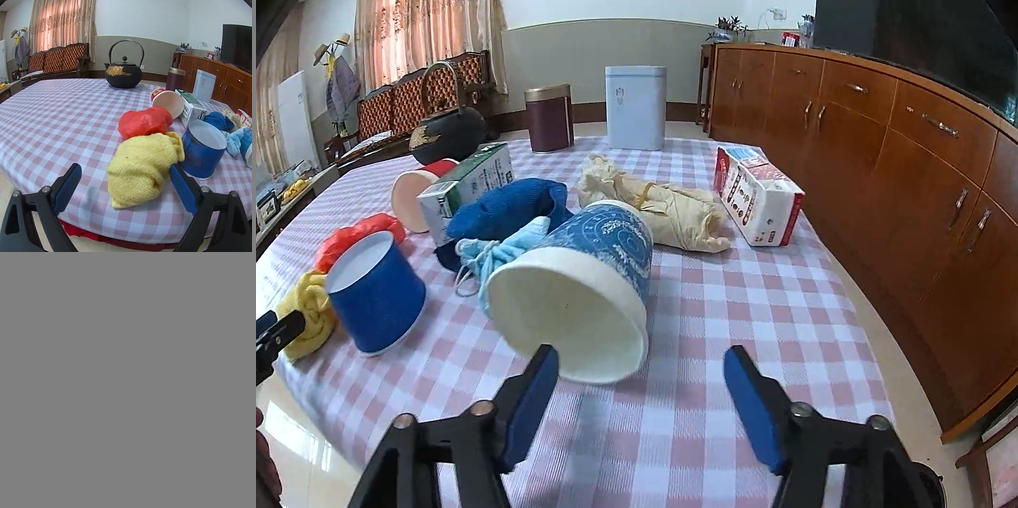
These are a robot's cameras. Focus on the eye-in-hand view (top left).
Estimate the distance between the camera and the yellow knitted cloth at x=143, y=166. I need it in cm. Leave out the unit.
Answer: 9.8
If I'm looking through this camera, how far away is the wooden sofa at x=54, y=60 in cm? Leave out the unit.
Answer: 190.6
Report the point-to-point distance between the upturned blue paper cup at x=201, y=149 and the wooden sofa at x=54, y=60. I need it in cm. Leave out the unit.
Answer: 280.1
